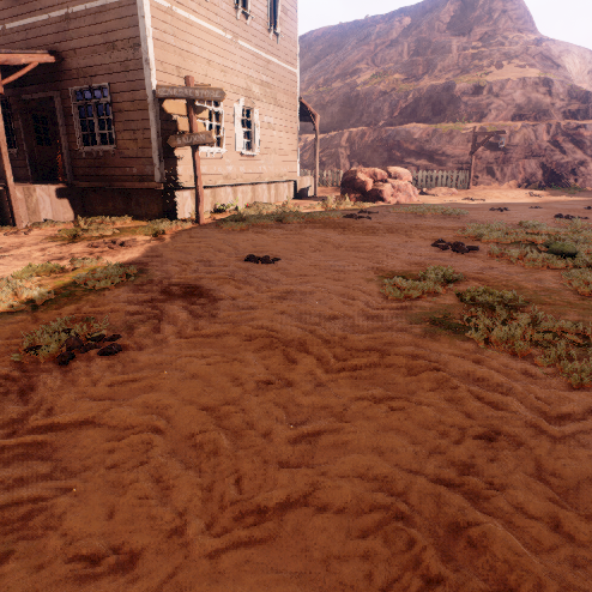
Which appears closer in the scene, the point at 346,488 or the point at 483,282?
the point at 346,488

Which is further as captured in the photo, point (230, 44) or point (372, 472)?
point (230, 44)

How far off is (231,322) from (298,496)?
2.21 m

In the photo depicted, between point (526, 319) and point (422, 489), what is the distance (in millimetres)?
2477

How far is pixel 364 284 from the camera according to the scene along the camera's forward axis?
193 inches

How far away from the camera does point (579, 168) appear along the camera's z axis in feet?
68.8

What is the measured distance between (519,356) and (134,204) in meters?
9.57

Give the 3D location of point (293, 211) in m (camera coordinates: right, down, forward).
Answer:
(-0.08, -2.43, 10.82)

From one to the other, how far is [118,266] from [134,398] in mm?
3532

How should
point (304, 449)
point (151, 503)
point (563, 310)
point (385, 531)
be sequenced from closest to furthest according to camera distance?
point (385, 531)
point (151, 503)
point (304, 449)
point (563, 310)

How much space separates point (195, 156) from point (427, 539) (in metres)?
8.65

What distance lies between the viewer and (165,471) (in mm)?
1949

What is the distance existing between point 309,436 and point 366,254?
4.80 metres

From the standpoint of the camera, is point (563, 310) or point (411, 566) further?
point (563, 310)

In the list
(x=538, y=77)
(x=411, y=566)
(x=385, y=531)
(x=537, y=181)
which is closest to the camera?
(x=411, y=566)

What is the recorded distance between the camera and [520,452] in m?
2.07

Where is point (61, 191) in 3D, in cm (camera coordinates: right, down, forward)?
(-621, -280, 1007)

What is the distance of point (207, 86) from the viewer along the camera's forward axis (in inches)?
317

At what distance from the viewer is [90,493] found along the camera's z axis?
1841mm

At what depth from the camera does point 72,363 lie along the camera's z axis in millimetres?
3012

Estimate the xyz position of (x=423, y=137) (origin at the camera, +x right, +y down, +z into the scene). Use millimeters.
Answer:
(7711, -9621, 22642)

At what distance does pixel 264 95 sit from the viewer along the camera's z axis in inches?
506

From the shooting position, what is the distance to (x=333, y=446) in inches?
84.7
